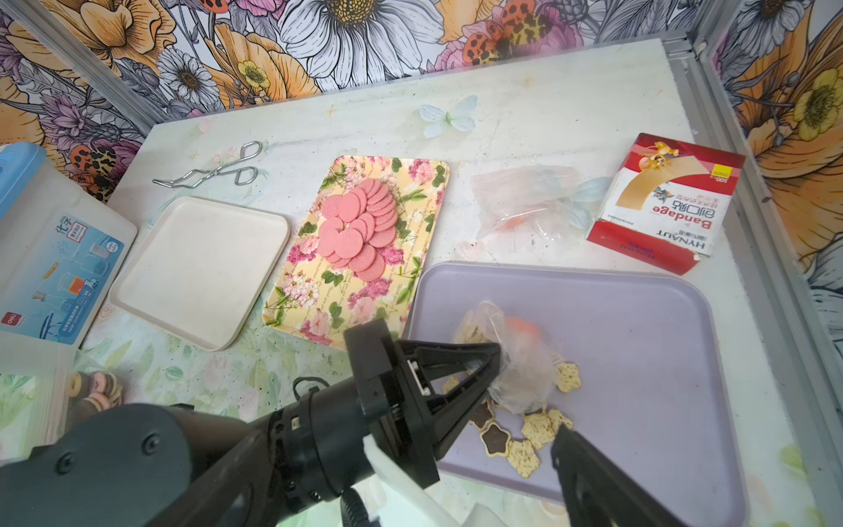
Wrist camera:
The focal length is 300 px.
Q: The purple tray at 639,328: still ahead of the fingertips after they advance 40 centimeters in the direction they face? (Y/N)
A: N
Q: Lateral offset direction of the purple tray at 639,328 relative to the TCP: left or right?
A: right
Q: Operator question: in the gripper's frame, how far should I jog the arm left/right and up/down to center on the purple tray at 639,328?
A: 23.8 centimeters to the right and 9.9 centimeters down
